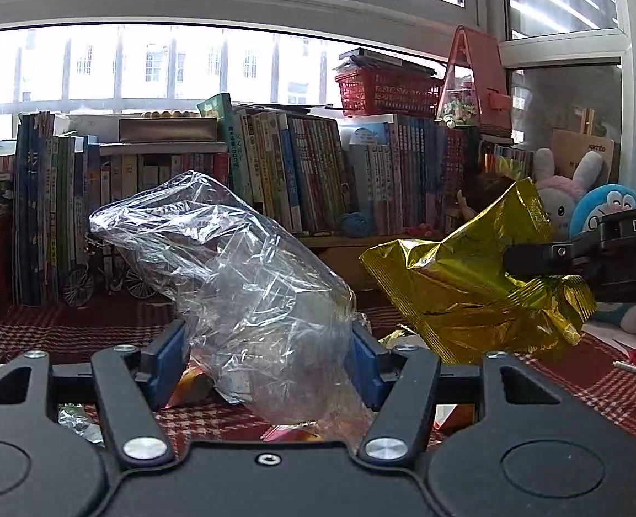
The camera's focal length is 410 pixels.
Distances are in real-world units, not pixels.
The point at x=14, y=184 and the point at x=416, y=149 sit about 72.2 cm from each other.
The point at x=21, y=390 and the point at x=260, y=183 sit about 66.0 cm from each other.
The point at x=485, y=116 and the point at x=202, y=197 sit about 83.3 cm from each other.
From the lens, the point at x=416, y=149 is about 78.6 cm away.
